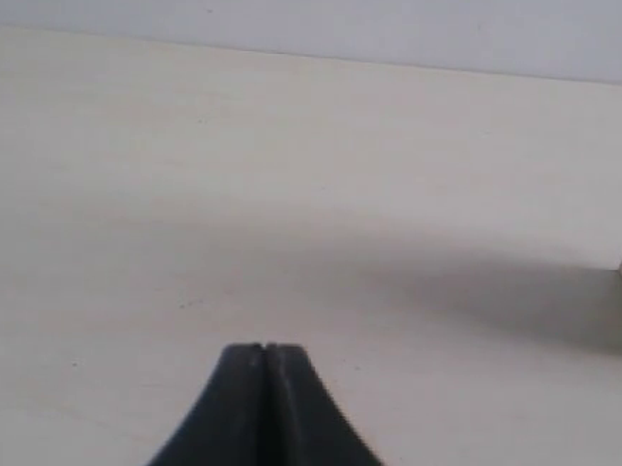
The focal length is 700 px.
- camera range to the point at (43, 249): 398 millimeters
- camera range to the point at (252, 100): 584 millimeters
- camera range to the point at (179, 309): 376 millimeters
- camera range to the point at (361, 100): 611 millimeters
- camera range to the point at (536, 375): 377 millimeters
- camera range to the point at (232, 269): 409 millimeters
